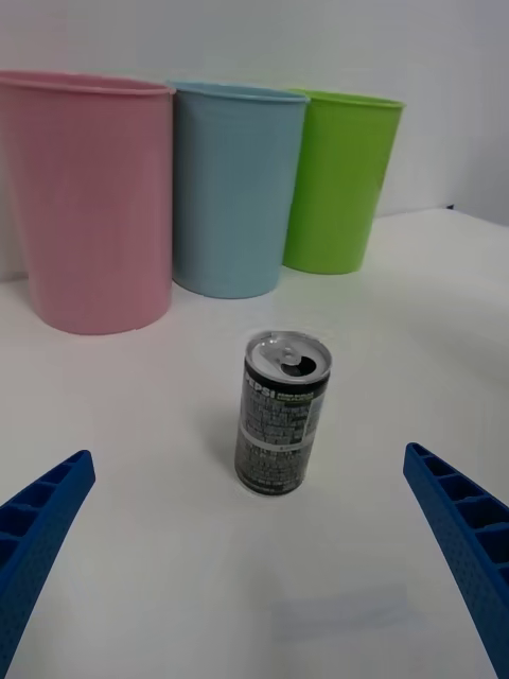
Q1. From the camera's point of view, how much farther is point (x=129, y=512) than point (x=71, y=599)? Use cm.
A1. 4.6 centimeters, approximately.

